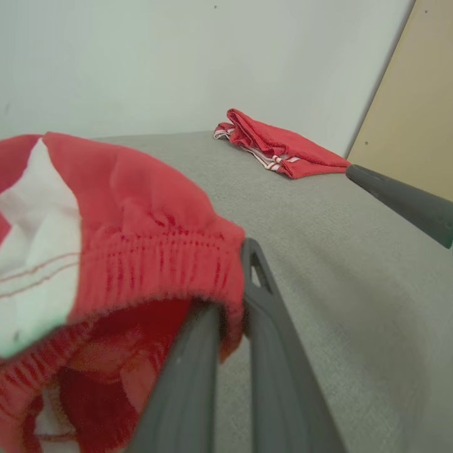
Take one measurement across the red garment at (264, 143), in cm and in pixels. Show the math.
Real size ≈ 22.6 cm
Opposite edges: (218, 126), (337, 172)
Apparent size = √((337 - 218)² + (172 - 126)²) = 128 px
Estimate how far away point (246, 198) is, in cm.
35.9
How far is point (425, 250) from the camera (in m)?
0.40
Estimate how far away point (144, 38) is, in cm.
55.1
